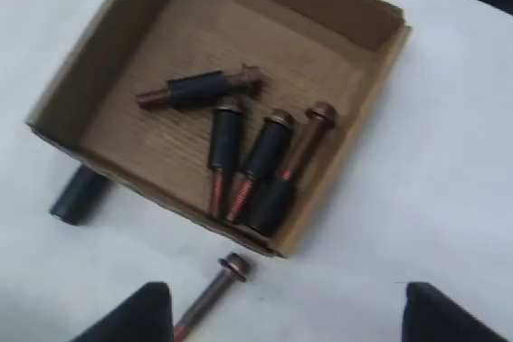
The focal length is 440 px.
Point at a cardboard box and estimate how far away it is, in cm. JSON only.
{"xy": [327, 47], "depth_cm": 28.9}
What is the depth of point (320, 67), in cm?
28.7
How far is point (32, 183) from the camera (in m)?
0.263
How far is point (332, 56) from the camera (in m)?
0.288
